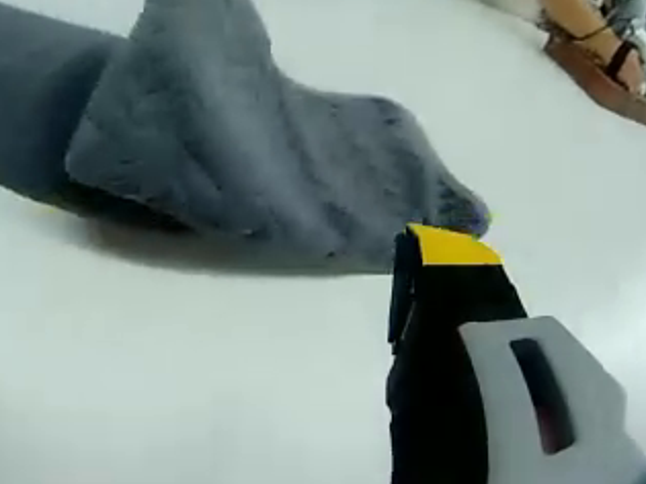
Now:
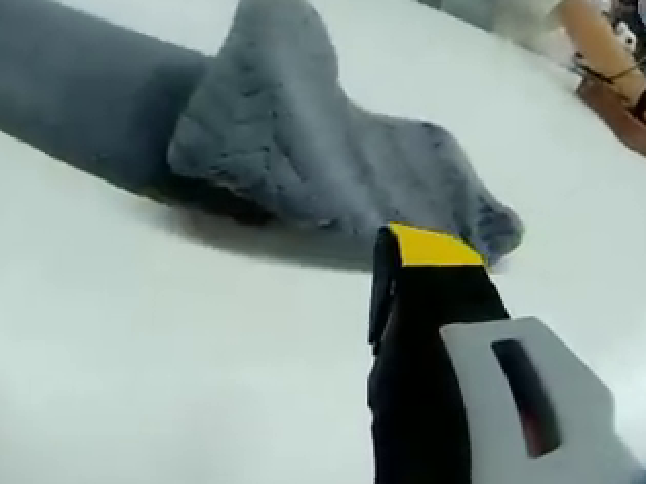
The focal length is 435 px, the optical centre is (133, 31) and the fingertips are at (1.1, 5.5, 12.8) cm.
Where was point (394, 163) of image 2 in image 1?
[340, 149]
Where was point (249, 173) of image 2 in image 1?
[153, 182]
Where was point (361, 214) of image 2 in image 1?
[295, 218]
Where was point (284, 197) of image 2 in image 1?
[195, 208]
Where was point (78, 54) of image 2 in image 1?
out of view
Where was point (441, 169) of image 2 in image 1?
[396, 151]
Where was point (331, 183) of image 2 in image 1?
[260, 183]
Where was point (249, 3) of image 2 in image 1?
out of view
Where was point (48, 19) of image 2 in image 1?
out of view
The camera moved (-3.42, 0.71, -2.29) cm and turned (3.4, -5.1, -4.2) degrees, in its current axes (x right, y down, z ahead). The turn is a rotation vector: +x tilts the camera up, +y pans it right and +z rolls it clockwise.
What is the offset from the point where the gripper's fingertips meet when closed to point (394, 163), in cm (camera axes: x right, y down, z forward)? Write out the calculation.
Match in image 1: (340, 149)
Lens distortion: too large to triangulate
Depth ≈ 25.9 cm
Right of the camera ≈ 18.6 cm
Down from the camera ≈ 9.4 cm
Offset = (right, down, depth) - fingertips = (18.6, 9.4, 25.9) - (1.1, 5.5, 12.8) = (17.5, 3.9, 13.1) cm
Between the fingers? no
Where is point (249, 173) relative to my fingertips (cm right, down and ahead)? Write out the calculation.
Match in image 1: (153, 182)
Lens distortion: too large to triangulate
Depth ≈ 19.8 cm
Right of the camera ≈ 5.6 cm
Down from the camera ≈ 6.9 cm
Offset = (right, down, depth) - fingertips = (5.6, 6.9, 19.8) - (1.1, 5.5, 12.8) = (4.5, 1.4, 7.0) cm
Between the fingers? no
